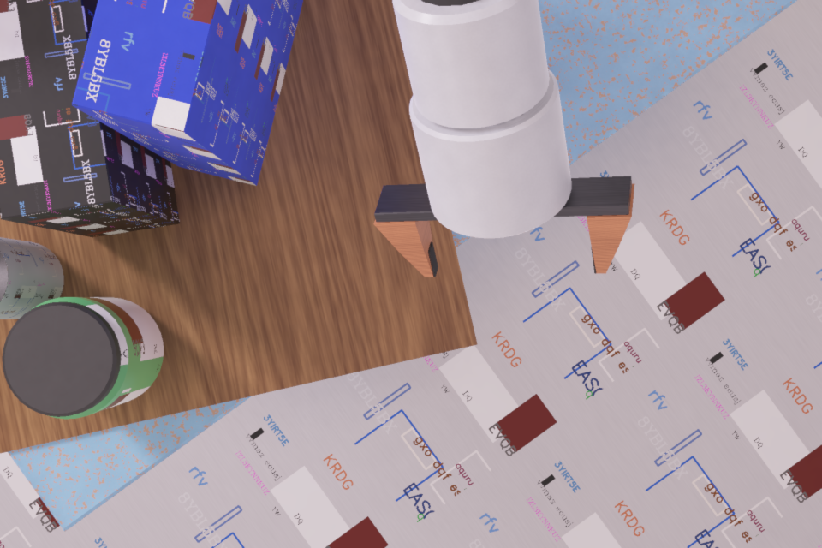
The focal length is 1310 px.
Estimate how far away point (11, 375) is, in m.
0.773
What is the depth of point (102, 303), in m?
0.813
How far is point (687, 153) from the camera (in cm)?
180.3
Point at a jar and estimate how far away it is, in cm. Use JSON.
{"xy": [81, 355], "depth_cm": 77.4}
